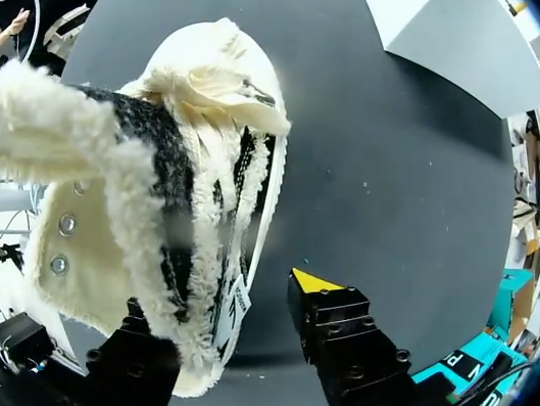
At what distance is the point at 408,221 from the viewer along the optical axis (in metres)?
0.158

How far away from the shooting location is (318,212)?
152 mm

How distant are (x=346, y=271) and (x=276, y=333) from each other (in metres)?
0.076

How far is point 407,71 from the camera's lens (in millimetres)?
154

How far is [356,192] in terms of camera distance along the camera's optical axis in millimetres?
153

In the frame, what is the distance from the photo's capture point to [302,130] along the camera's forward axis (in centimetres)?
14.8

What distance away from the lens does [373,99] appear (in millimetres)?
152

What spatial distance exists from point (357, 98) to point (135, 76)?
0.190 metres

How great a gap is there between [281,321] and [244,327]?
30 mm

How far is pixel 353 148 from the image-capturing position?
15.2 centimetres

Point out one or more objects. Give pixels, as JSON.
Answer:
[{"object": "shoe", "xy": [178, 179]}]

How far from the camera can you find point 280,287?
0.152m

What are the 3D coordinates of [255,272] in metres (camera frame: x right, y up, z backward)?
(-0.010, -0.049, -0.148)

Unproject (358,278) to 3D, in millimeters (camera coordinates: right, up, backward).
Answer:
(72, -61, -156)

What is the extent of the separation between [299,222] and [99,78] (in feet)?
0.744
